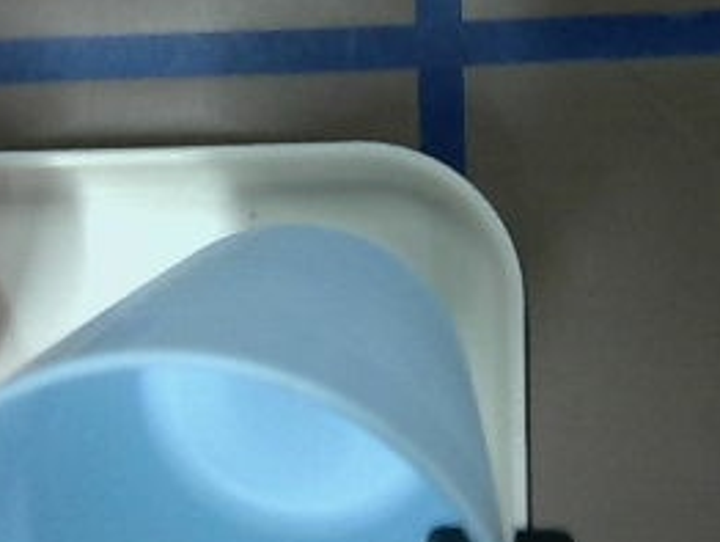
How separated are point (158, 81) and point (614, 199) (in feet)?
0.34

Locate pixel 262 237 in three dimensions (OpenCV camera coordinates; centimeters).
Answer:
(-1.7, -0.6, 22.1)

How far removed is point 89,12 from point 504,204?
0.10 meters

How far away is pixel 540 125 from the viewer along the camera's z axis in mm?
277

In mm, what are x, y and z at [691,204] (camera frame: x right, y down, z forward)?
(73, -15, 279)

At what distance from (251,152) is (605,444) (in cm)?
10.4

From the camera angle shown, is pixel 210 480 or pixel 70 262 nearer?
pixel 210 480

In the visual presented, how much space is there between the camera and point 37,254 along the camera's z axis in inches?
11.24

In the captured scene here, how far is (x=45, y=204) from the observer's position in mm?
282

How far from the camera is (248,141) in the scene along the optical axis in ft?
0.92

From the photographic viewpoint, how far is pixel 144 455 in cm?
21.6

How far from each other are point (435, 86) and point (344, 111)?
0.02 meters

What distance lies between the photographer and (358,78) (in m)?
0.28

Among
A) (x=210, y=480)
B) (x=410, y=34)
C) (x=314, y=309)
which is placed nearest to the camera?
(x=314, y=309)

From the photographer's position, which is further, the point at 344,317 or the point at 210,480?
the point at 210,480

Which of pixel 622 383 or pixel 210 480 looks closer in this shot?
pixel 210 480

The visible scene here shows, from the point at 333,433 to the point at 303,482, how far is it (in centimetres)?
1.0

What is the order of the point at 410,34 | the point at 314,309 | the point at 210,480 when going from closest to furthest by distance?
1. the point at 314,309
2. the point at 210,480
3. the point at 410,34

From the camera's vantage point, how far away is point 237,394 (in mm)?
227

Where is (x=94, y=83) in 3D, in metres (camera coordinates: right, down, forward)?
(-0.058, -0.041, 0.279)

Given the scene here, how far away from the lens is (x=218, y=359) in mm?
145

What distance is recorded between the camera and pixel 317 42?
0.28m

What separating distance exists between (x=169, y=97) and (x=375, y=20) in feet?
0.16
